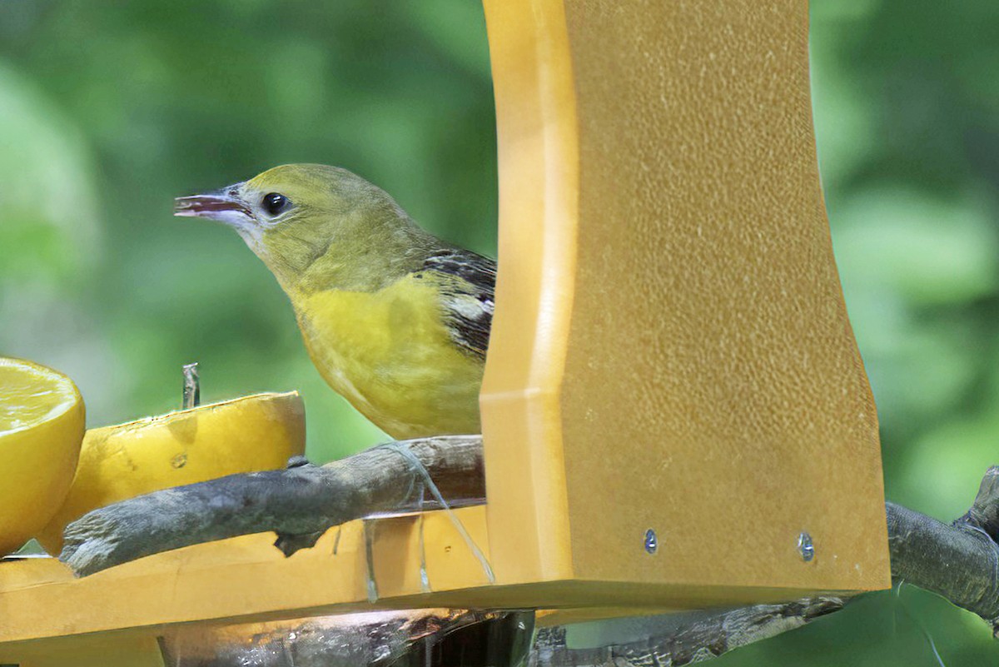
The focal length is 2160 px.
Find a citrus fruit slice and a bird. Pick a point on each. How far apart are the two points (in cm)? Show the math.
Citrus fruit slice: at (181, 451), depth ≈ 52.1 cm
Bird: at (369, 292), depth ≈ 57.0 cm
Offset across the image ≈ 5.8 cm
Depth offset = 57.0 - 52.1 = 4.9 cm
Straight-line distance = √(offset across the image² + depth offset²) = √(5.8² + 4.9²) = 7.6 cm
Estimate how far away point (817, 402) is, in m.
0.48
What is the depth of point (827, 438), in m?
0.48
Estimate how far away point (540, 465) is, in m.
0.43
